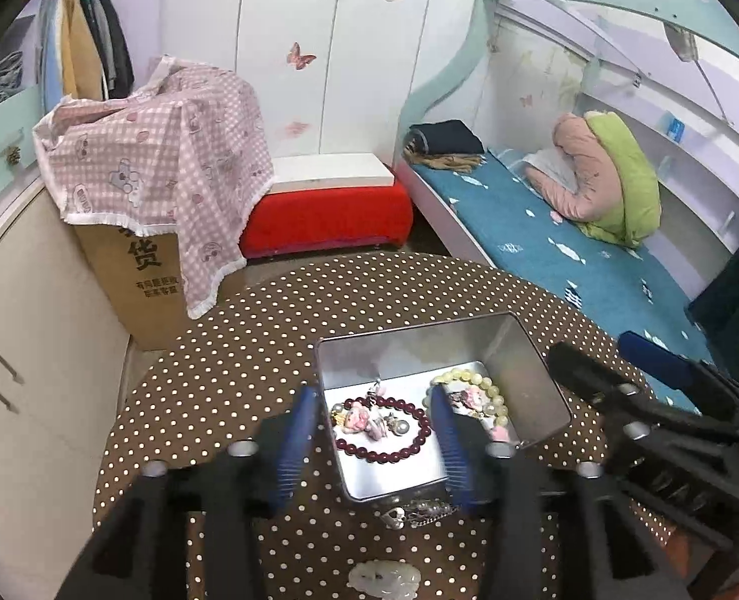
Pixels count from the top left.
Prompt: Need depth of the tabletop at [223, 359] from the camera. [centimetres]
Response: 23.5cm

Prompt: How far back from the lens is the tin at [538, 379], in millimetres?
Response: 186mm

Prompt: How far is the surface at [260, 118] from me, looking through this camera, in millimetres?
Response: 1072mm

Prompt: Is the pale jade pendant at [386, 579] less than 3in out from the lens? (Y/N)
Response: N

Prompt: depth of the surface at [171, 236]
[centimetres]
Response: 71.1cm

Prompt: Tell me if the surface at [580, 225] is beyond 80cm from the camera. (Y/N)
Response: Y

